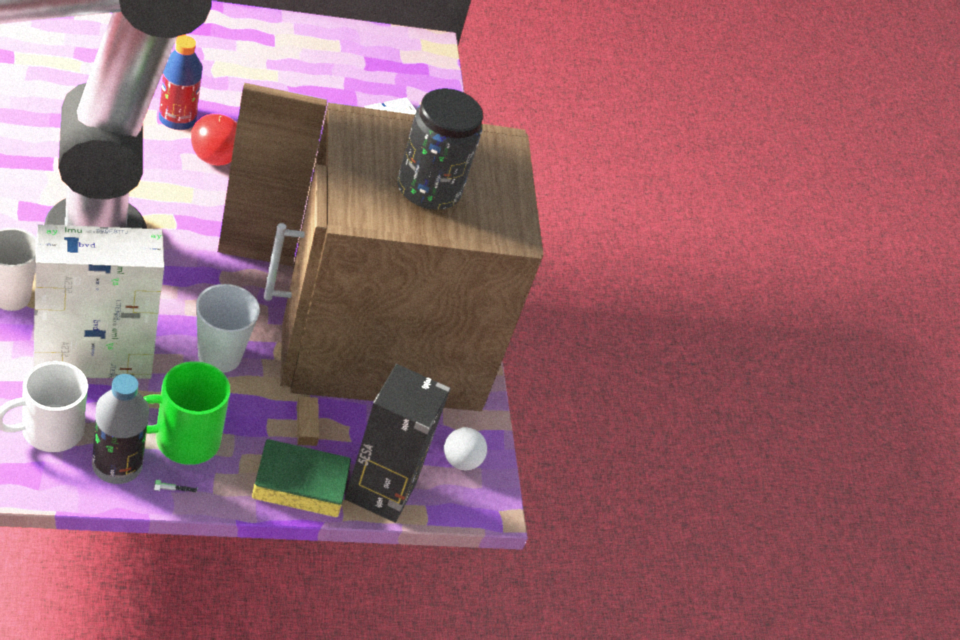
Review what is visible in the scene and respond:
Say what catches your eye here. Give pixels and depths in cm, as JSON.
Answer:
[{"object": "cup", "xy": [225, 315], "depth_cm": 198.4}, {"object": "mug", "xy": [186, 427], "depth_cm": 181.4}]

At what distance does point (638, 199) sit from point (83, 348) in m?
1.895

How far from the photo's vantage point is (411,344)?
6.316ft

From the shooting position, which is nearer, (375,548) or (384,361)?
(384,361)

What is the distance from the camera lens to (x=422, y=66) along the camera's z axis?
2516 mm

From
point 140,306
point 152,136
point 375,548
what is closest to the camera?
point 140,306

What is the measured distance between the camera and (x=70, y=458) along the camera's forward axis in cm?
183.6

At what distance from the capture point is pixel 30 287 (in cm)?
195.1

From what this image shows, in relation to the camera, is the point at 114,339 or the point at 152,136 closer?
the point at 114,339

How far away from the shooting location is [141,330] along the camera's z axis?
1.868 meters

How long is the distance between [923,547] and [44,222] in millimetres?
1900

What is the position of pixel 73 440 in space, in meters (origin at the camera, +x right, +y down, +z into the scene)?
(-0.509, 0.151, 1.839)

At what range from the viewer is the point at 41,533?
255.5cm

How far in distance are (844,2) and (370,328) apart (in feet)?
9.438

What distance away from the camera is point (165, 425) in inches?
72.13

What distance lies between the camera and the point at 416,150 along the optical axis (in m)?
1.769

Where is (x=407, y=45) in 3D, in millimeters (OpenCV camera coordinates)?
(-126, -476, 2544)

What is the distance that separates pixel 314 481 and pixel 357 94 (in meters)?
0.810
